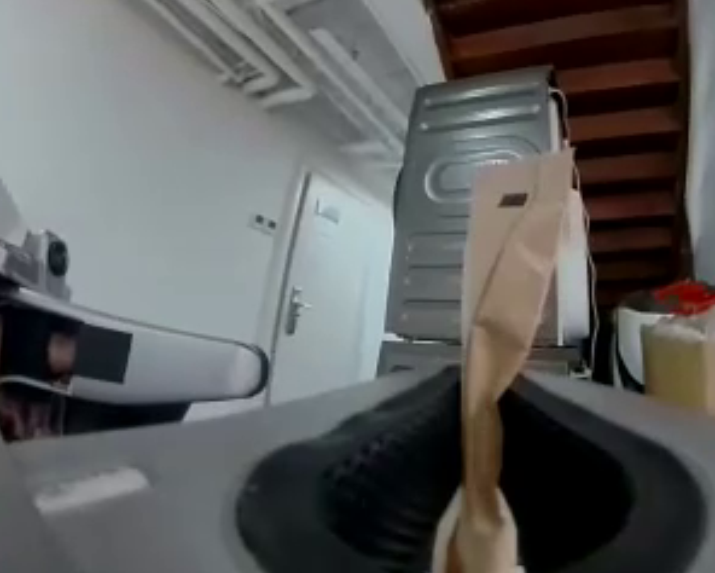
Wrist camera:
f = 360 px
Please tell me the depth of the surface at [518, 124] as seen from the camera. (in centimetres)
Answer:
90 cm
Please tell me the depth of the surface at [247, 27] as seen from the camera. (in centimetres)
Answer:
167 cm
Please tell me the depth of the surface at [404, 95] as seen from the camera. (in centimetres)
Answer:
231 cm
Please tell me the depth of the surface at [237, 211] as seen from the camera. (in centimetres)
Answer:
239 cm
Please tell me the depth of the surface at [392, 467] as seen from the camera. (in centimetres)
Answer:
8 cm
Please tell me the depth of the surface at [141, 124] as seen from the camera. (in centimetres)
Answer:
184 cm
